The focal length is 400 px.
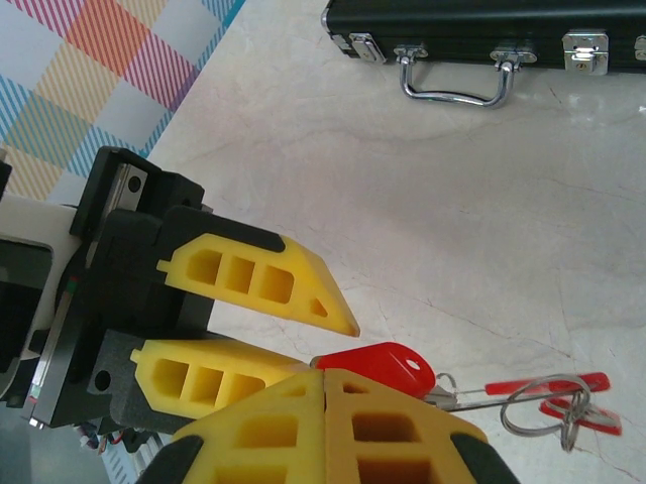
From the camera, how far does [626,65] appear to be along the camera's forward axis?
26.8cm

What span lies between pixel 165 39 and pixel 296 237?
1.486 feet

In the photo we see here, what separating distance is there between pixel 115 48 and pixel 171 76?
9.2cm

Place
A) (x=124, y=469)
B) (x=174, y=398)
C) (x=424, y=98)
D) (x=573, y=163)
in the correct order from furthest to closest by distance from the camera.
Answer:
(x=124, y=469), (x=424, y=98), (x=573, y=163), (x=174, y=398)

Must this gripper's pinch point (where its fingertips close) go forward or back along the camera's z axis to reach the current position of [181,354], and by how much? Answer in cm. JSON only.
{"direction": "forward", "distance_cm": 3.0}

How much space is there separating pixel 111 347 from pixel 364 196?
0.947 ft

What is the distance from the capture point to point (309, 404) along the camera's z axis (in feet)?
0.241

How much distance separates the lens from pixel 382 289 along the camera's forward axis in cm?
34.1

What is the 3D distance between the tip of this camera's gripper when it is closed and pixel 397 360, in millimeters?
31

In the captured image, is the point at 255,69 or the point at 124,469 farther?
the point at 255,69

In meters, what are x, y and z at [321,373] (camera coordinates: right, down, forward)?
(0.001, 0.029, 0.087)

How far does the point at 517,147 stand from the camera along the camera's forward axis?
0.313m

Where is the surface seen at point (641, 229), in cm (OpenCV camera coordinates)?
(20.7, -0.9, 25.2)

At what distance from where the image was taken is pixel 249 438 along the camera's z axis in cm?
7.2

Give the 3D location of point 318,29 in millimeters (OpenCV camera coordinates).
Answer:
(0, -271, 500)

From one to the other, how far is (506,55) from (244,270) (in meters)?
0.292

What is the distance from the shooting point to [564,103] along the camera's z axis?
303mm

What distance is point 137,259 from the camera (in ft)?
0.417

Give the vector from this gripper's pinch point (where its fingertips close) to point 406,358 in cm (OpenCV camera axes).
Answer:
(2.4, -0.1, 2.3)

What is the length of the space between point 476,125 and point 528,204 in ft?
0.283

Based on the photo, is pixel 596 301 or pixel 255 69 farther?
pixel 255 69

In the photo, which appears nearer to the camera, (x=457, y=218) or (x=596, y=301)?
(x=596, y=301)

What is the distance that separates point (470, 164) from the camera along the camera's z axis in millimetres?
330

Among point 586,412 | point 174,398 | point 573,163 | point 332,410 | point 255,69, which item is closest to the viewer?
point 332,410

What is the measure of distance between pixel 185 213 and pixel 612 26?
0.285m

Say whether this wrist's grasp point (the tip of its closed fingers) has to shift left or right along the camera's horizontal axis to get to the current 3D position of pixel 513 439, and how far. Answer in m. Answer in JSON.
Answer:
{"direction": "right", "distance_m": 0.126}

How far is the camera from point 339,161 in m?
0.412
